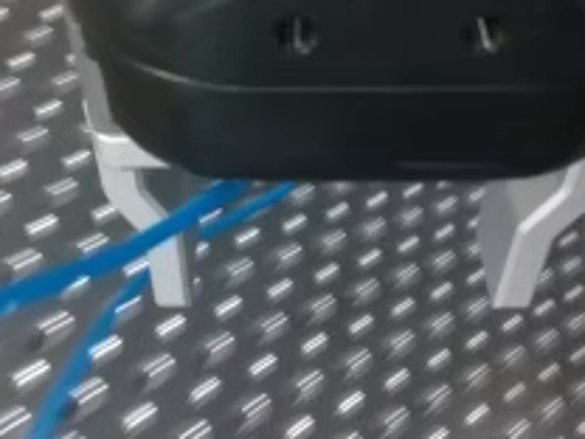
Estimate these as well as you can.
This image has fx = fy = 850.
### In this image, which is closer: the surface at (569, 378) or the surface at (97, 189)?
the surface at (97, 189)

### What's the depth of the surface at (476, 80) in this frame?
roughly 8.8 cm

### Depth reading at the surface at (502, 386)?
roughly 27.2 cm

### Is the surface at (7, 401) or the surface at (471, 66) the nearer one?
the surface at (471, 66)

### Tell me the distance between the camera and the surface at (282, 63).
roughly 8.6 cm

